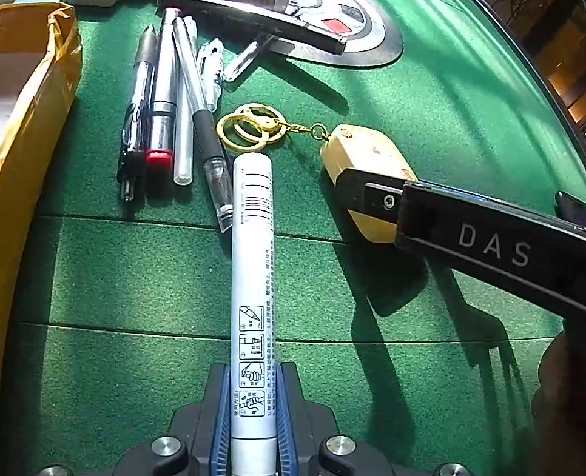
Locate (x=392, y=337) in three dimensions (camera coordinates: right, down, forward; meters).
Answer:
(0.048, 0.046, 0.168)

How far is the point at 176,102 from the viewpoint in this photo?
180mm

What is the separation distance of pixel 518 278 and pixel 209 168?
134mm

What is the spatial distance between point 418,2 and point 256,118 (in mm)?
401

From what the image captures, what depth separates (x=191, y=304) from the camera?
0.144 m

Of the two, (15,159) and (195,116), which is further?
(195,116)

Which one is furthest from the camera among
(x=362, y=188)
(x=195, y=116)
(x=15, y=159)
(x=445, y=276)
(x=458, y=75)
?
(x=458, y=75)

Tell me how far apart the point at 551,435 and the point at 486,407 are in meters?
0.073

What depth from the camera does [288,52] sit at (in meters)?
0.247

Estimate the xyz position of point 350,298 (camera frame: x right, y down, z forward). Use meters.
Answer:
(0.027, 0.027, 0.169)

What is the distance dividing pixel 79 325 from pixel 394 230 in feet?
0.459

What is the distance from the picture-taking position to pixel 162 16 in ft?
0.761

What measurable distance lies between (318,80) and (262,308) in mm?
182

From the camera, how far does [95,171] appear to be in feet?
0.515

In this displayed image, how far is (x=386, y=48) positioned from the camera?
30.0 cm

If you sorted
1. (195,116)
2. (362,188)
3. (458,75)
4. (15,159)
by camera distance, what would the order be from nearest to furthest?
(15,159) → (362,188) → (195,116) → (458,75)

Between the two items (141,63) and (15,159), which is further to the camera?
(141,63)

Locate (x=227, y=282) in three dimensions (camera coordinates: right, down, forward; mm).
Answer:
(-27, 18, 154)

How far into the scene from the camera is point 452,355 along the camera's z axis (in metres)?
0.175

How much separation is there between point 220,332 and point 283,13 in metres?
0.241

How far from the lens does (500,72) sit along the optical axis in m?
0.399

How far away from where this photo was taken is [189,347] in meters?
0.136

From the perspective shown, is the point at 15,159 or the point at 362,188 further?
the point at 362,188
